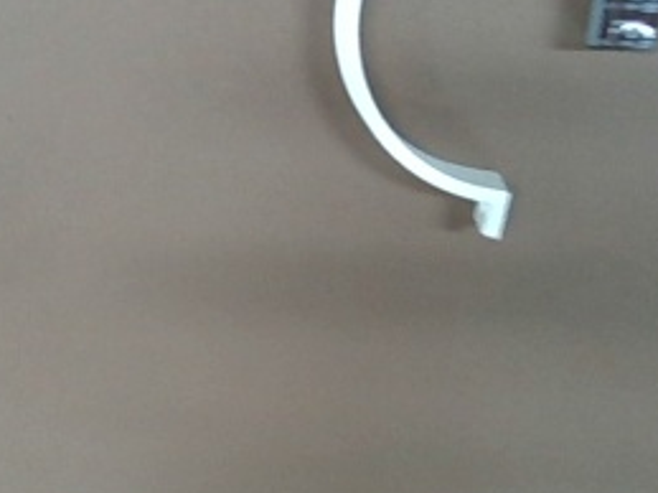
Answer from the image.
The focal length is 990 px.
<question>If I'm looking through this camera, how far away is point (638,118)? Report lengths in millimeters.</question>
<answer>492 mm.</answer>
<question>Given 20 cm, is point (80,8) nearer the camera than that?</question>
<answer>nope</answer>
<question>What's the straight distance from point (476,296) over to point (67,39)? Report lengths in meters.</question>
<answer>My estimate is 0.238 m.</answer>
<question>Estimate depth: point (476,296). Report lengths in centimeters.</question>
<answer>The depth is 50.9 cm.</answer>
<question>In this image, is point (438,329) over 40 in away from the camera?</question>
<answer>nope</answer>
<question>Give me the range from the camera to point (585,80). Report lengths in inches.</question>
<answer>The camera is 19.0 in from point (585,80).</answer>
